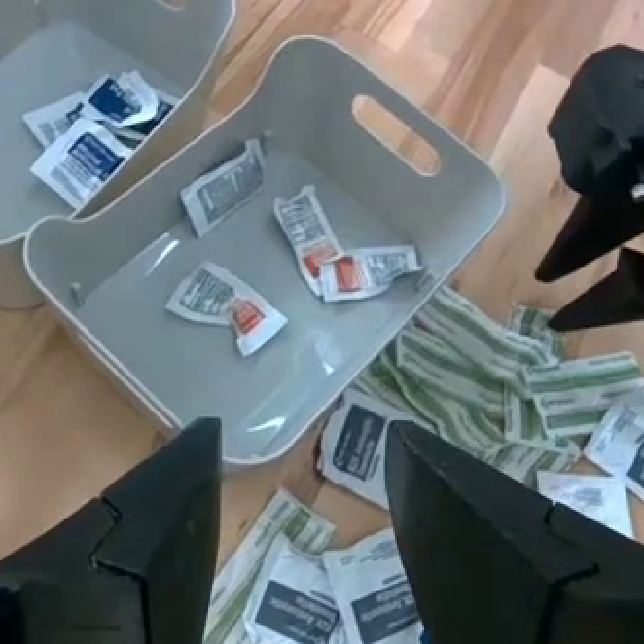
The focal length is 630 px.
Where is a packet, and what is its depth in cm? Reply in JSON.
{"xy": [214, 300], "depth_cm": 33.6}
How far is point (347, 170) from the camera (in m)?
0.362
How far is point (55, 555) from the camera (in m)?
0.061
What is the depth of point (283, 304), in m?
0.345
